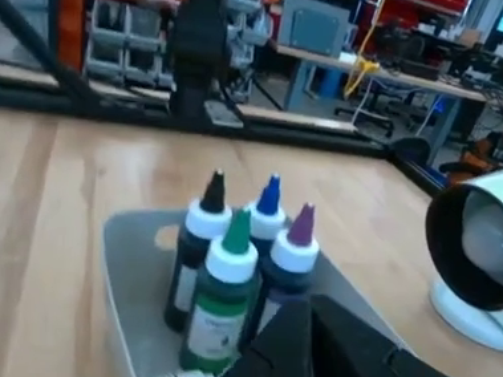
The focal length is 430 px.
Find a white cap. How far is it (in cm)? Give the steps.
Position in the image: (293, 256)
Opposite edges: (272, 246), (315, 259)
Span in the image = √((315 − 272)² + (259 − 246)²) = 45 px
Physical span ≈ 2.8 cm
Distance = focal length × physical span ÷ span in the image = 430 × 2.8 ÷ 45 = 26.8 cm
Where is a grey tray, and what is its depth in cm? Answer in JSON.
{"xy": [146, 343], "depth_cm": 29.1}
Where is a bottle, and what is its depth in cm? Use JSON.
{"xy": [207, 215], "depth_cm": 26.0}
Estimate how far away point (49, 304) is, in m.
0.30
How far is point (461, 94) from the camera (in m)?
2.64
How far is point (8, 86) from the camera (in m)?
0.56
